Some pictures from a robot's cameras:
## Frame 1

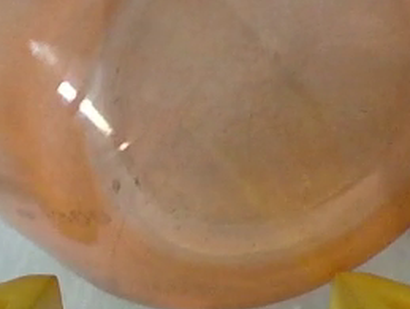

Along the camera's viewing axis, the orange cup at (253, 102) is 12.8 centimetres out.
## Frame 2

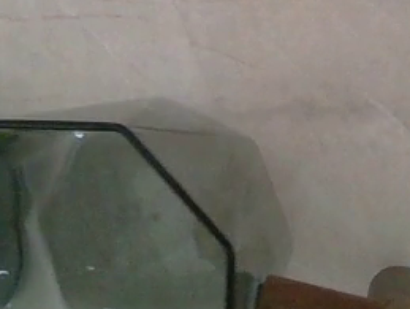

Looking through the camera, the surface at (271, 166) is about 21.7 centimetres away.
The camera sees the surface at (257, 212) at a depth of 21.9 centimetres.
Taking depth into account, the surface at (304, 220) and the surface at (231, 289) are 9.2 centimetres apart.
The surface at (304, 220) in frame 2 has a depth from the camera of 21.6 centimetres.
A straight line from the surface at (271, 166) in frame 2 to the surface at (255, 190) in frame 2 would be 1.0 centimetres long.
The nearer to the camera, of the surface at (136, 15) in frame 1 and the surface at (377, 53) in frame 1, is the surface at (377, 53) in frame 1.
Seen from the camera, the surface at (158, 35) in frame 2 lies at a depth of 22.2 centimetres.
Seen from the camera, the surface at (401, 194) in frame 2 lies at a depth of 21.0 centimetres.
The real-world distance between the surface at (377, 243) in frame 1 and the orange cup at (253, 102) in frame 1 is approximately 3.7 centimetres.
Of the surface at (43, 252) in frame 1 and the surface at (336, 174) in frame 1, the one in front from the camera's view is the surface at (336, 174) in frame 1.
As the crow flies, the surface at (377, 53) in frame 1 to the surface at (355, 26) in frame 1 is 0.7 centimetres.
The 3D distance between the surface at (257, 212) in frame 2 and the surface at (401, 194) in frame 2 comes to 4.8 centimetres.
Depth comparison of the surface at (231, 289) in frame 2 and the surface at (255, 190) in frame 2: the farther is the surface at (255, 190) in frame 2.
